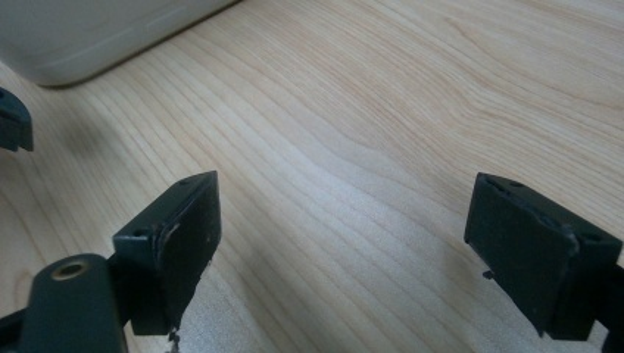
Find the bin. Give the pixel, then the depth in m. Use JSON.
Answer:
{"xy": [94, 34], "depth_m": 0.158}

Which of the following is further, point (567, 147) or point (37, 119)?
point (37, 119)

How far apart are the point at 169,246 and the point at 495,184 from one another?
0.078 m

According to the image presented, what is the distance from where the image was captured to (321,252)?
111 millimetres

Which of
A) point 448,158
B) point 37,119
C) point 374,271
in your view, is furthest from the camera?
point 37,119

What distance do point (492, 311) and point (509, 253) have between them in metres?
0.032

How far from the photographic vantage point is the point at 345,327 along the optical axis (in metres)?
0.097

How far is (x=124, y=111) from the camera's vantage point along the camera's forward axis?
157 mm

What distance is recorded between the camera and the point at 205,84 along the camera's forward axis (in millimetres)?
163

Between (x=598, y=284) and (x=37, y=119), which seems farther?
(x=37, y=119)

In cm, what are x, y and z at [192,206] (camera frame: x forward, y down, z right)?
(7.3, 0.7, -2.7)

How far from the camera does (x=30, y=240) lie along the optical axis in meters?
0.122

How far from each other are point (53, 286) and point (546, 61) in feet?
0.653

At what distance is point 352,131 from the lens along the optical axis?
5.45 inches

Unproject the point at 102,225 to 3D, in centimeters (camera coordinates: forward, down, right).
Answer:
(12.3, 1.9, -8.1)

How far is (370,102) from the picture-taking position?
0.147m

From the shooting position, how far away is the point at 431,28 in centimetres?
17.3

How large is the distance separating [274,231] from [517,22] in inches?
6.69
